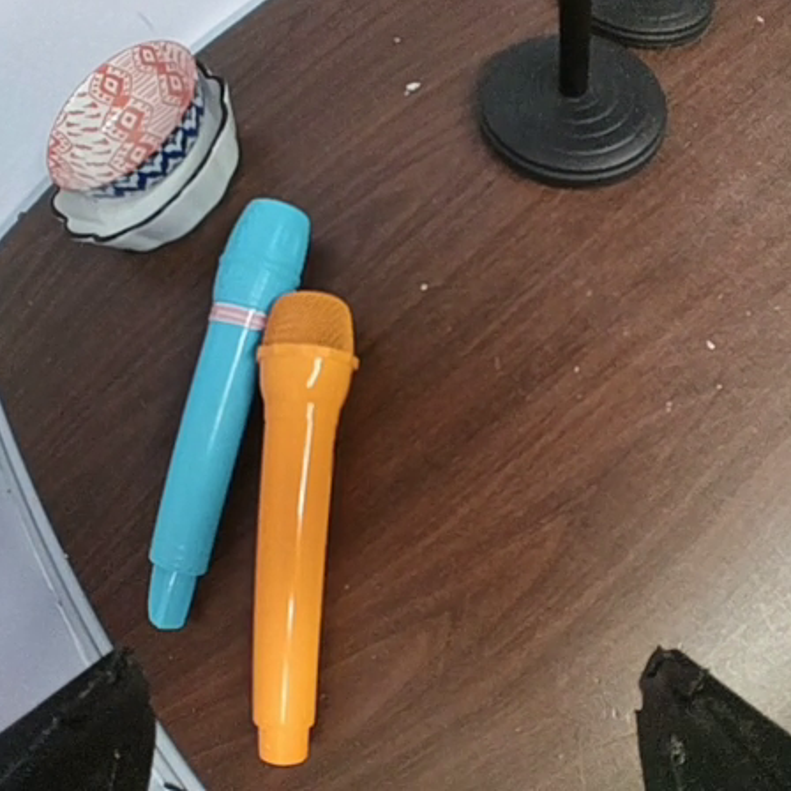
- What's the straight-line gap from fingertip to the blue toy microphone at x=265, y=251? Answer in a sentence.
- The gap from the gripper tips to the blue toy microphone at x=265, y=251 is around 25 cm.
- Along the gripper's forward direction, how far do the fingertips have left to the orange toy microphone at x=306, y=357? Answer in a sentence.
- The gripper's remaining advance to be level with the orange toy microphone at x=306, y=357 is 19 cm.
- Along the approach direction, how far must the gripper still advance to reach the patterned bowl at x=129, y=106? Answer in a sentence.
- For the fingertips to be even with the patterned bowl at x=129, y=106, the arm must advance 35 cm.
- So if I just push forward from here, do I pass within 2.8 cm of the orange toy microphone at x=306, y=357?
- Nope
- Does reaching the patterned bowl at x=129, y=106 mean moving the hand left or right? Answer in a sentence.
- In this image, the patterned bowl at x=129, y=106 sits on the gripper's left.
